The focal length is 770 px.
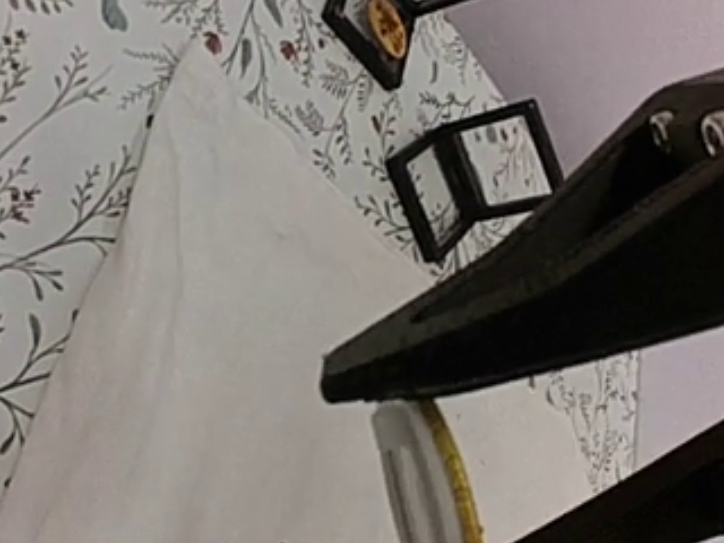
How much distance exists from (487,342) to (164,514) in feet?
0.76

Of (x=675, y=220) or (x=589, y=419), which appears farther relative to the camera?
(x=589, y=419)

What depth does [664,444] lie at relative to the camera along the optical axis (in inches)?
28.64

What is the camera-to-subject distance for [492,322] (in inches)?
3.50

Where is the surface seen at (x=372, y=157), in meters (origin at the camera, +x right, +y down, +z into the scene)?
(0.006, -0.066, 0.447)

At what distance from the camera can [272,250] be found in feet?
1.18

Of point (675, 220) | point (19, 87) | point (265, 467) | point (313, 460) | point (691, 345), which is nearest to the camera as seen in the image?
point (675, 220)

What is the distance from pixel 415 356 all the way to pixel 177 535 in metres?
0.23

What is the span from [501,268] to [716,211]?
0.04 m

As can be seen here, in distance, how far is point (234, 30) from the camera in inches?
14.44

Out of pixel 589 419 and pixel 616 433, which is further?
pixel 616 433

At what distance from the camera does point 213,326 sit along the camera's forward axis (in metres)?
0.32

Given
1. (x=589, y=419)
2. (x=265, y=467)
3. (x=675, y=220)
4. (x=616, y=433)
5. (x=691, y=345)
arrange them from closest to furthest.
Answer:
(x=675, y=220)
(x=265, y=467)
(x=589, y=419)
(x=616, y=433)
(x=691, y=345)

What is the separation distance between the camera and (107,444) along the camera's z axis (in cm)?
26.9

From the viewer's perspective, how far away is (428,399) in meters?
0.10

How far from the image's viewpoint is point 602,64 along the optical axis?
24.71 inches

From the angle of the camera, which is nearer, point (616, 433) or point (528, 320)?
point (528, 320)

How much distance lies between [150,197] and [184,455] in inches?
4.13

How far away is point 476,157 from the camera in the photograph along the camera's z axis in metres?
0.56

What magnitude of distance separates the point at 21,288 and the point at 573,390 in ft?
1.61

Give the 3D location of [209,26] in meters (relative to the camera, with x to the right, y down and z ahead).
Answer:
(-0.073, -0.117, 0.353)

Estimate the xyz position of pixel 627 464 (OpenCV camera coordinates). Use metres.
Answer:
(0.263, 0.192, 0.720)

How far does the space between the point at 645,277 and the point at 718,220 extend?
1.0cm
